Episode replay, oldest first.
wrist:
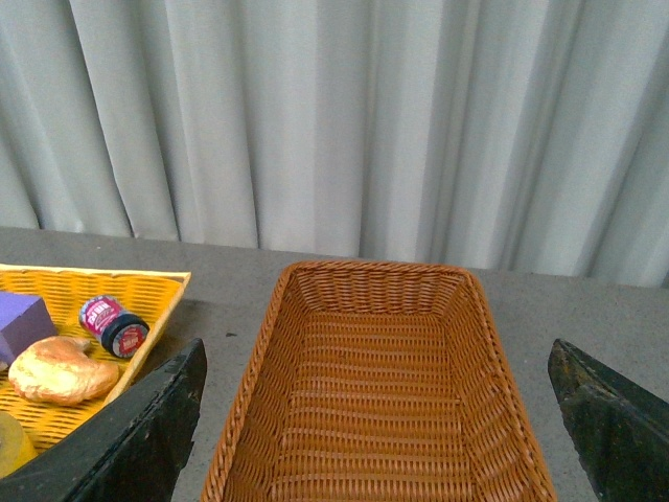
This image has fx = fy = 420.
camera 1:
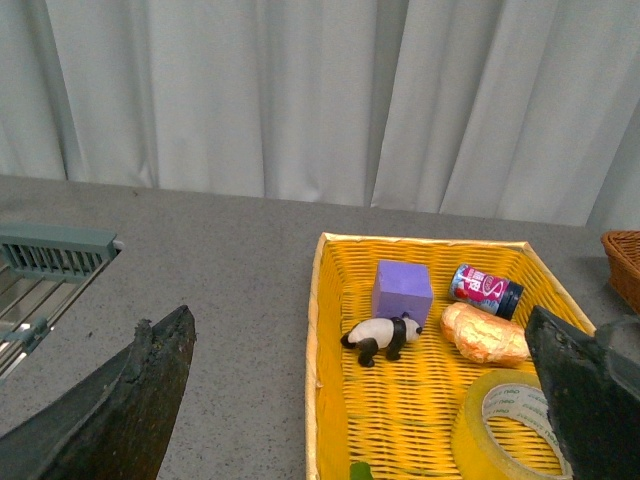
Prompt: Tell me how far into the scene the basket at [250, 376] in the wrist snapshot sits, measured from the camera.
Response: 14.7 inches

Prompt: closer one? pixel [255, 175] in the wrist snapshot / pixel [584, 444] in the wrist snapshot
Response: Pixel [584, 444] in the wrist snapshot

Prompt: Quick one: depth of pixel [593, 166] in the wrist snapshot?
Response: 22.0 inches

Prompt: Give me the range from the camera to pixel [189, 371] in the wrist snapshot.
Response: 3.5 inches

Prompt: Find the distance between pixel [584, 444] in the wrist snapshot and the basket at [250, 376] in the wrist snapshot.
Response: 12.7 inches

